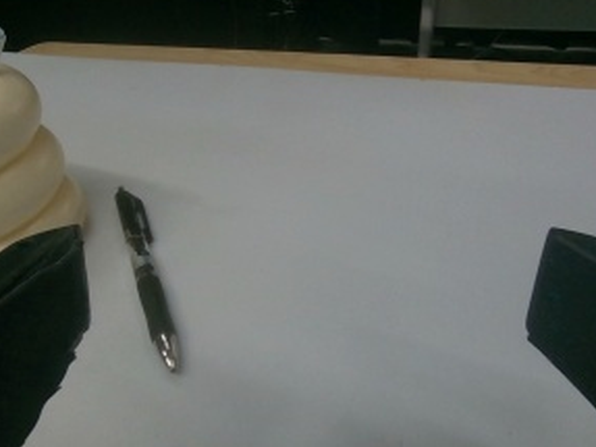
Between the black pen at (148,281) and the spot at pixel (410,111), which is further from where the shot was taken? I'd go with the spot at pixel (410,111).
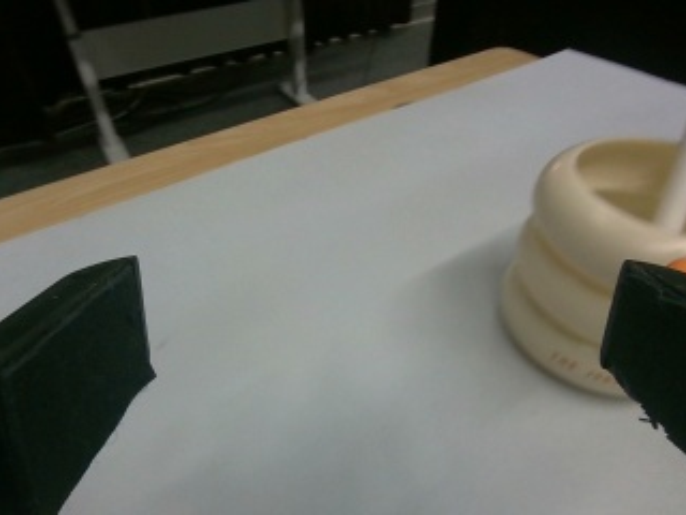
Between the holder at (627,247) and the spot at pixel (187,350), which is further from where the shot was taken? I'd go with the spot at pixel (187,350).
